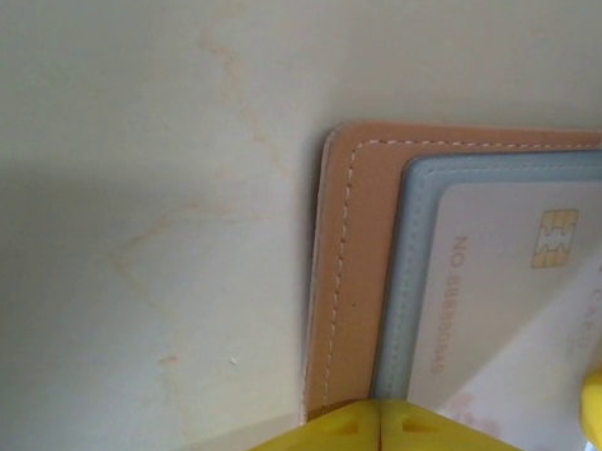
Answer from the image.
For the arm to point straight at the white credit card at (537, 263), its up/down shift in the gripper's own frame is 2.7cm up.
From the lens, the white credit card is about 9.5cm away.
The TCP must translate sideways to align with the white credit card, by 3.0cm right.
